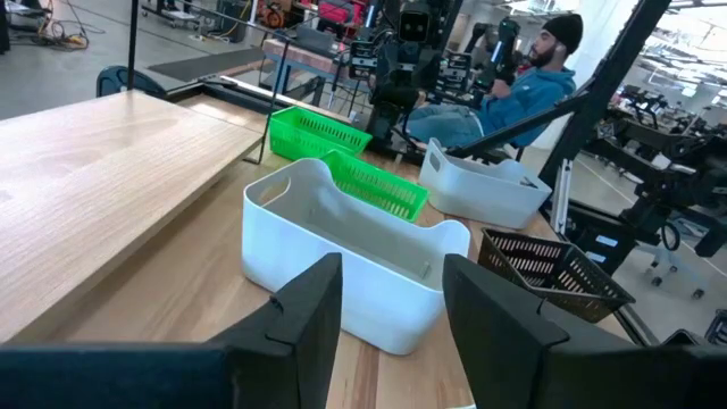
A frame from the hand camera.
Looking at this photo, would you say the spot at 417,177 is nearer to the camera than the spot at 69,289? Return a boolean.
False
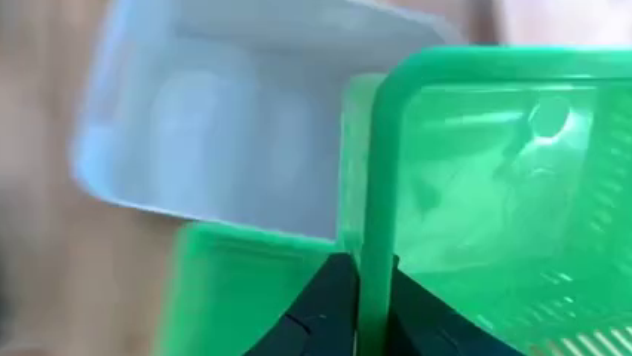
Looking at this photo, would you say the spot at 528,215 is nearer to the camera than the spot at 70,190? Return a boolean.
True
